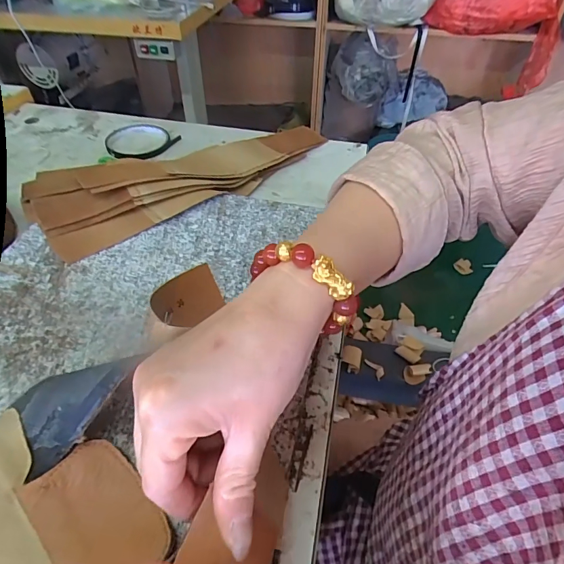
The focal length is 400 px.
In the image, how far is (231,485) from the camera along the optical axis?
18.2 cm

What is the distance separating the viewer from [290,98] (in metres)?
1.99

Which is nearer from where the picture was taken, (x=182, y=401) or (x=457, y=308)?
(x=182, y=401)

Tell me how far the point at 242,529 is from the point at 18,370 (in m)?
0.21

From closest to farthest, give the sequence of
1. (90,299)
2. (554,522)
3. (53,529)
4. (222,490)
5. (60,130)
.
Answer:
(554,522), (222,490), (53,529), (90,299), (60,130)

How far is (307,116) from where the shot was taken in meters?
2.10

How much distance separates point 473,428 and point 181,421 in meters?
0.13

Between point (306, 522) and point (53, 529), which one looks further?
point (306, 522)

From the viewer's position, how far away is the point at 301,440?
28.5cm

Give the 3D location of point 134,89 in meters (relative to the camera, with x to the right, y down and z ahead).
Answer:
(-0.750, -0.978, 2.058)

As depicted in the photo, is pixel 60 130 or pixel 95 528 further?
pixel 60 130

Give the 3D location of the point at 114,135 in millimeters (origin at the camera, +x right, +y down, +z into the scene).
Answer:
(-237, -207, 574)

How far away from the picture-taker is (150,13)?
107.2 cm

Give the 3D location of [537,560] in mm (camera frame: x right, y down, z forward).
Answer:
(97, 105, 153)

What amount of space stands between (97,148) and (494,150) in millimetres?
494

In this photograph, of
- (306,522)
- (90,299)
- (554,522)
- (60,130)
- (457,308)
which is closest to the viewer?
(554,522)

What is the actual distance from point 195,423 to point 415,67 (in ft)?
6.13

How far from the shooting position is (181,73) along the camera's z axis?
1267mm

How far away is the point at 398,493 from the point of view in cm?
24.8

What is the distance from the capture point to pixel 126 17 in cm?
103.0

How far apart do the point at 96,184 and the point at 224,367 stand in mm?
327

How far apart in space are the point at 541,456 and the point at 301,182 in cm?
41.2

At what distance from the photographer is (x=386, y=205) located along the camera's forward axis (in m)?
0.25
